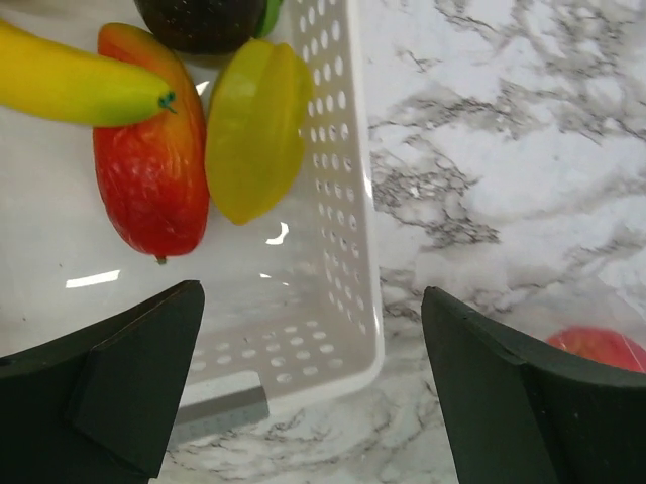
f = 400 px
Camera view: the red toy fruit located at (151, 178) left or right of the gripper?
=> left
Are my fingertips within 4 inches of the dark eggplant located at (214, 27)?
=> no
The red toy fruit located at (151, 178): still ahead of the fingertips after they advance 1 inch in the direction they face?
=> yes
